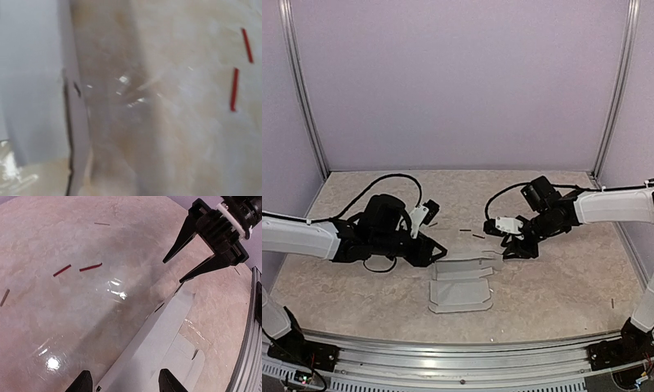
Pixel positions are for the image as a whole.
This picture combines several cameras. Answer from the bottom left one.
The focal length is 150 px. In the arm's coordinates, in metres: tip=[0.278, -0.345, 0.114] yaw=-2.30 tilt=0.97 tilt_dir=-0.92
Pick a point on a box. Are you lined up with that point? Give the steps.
Box: pixel (157, 344)
Going straight down, the gripper lands at: (103, 376)
Error right in the picture ≈ 0.036 m
Error up in the picture ≈ 0.028 m
Picture right, in the arm's axes = (cos(yaw), sin(yaw)) = (cos(-2.30), sin(-2.30)) = (-0.666, -0.746)
Picture up, in the arm's axes = (-sin(yaw), cos(yaw)) = (0.746, -0.666)
Move = error right × picture right + error up × picture up = 0.036 × (-0.666, -0.746) + 0.028 × (0.746, -0.666) = (-0.003, -0.046) m
Target = tip + move = (0.278, -0.345) + (-0.003, -0.046) = (0.275, -0.391) m
Length of the move = √((-0.003)² + (-0.046)²) = 0.046 m
Lined up (within 0.02 m)? 0.046 ≥ 0.02, so no
